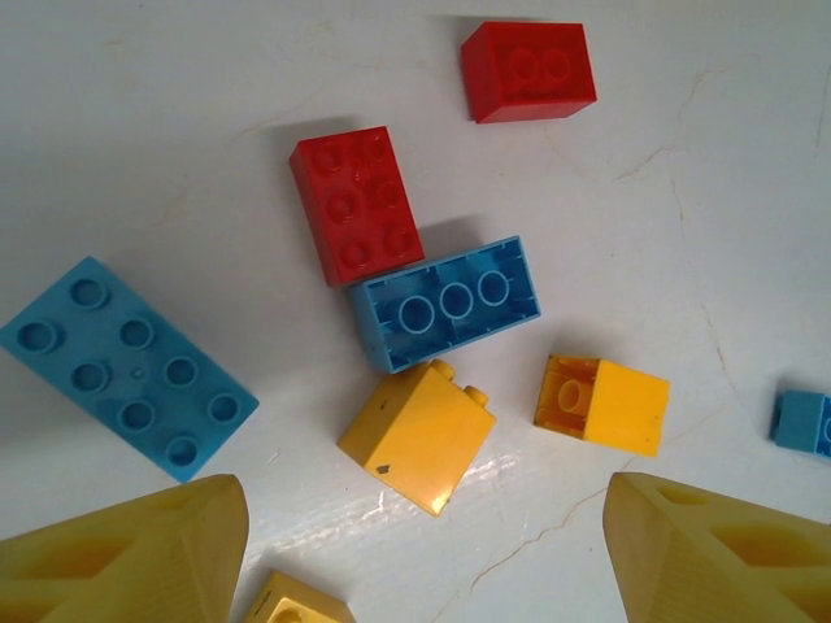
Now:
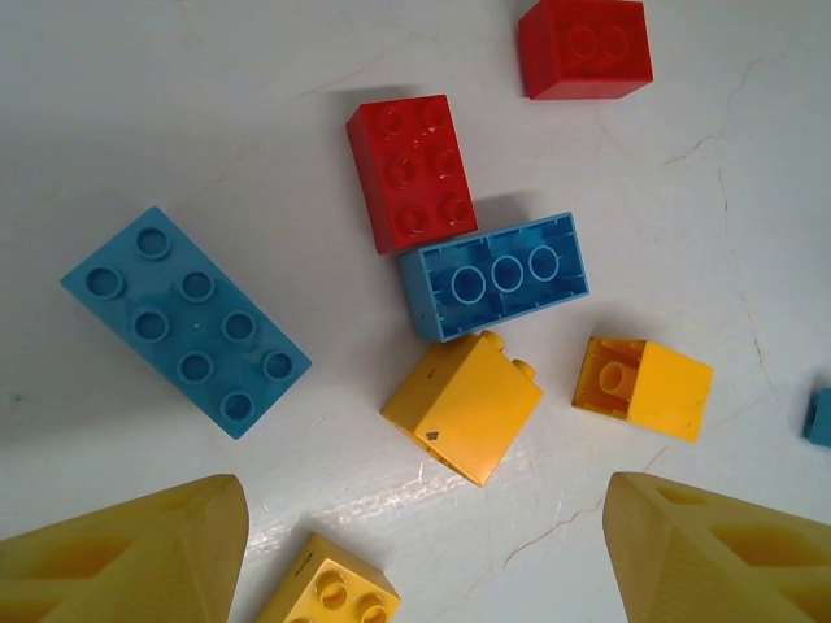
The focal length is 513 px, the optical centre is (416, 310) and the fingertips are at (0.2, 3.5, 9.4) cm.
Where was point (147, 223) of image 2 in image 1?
[81, 274]
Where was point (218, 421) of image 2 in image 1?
[164, 467]
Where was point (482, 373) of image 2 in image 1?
[432, 403]
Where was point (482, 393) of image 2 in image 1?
[432, 424]
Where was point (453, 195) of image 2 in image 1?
[397, 226]
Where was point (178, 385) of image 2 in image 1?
[121, 434]
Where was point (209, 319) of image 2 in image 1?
[150, 366]
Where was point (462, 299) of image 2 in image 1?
[411, 329]
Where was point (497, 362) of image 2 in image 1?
[447, 392]
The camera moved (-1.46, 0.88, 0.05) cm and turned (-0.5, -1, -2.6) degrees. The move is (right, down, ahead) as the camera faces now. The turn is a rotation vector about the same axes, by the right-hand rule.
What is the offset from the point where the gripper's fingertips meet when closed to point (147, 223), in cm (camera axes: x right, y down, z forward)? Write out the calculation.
Same point in image 1: (81, 274)
Lens distortion: small
Without the rotation = (81, 274) rotated by (0.5, 1, 2.6) degrees = (95, 255)
Shift in x = 95 − 147 = -52 px
Pixels from centre = 95 − 416 = -321 px
Depth = (focal length × move right − pixels from centre × move ahead) ÷ shift = (513 × (-1.46) − (-321) × 0.05) ÷ (-52) = (-748.98 − (-16.05)) ÷ (-52) = -732.93 ÷ (-52) = 14.1 cm
Right of the camera = (x − centre x) × depth ÷ focal length = (147 − 416) × 14.1 ÷ 513 = -7.4 cm
Down from the camera = (y − centre y) × depth ÷ focal length = (223 − 310) × 14.1 ÷ 513 = -2.4 cm
Offset = (right, down, depth) − fingertips = (-7.4, -2.4, 14.1) − (0.2, 3.5, 9.4) = (-7.6, -5.9, 4.7) cm
Between the fingers? no
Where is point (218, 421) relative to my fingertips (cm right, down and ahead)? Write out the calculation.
Same point in image 1: (164, 467)
Lens distortion: small
Without the rotation = (164, 467) rotated by (0.5, 1, 2.6) degrees = (169, 450)
Shift in x = 169 − 218 = -49 px
Pixels from centre = 169 − 416 = -247 px
Depth = (focal length × move right − pixels from centre × move ahead) ÷ shift = (513 × (-1.46) − (-247) × 0.05) ÷ (-49) = (-748.98 − (-12.35)) ÷ (-49) = -736.63 ÷ (-49) = 15.0 cm
Right of the camera = (x − centre x) × depth ÷ focal length = (218 − 416) × 15.0 ÷ 513 = -5.8 cm
Down from the camera = (y − centre y) × depth ÷ focal length = (421 − 310) × 15.0 ÷ 513 = 3.2 cm
Offset = (right, down, depth) − fingertips = (-5.8, 3.2, 15.0) − (0.2, 3.5, 9.4) = (-6.0, -0.3, 5.6) cm
Between the fingers? no
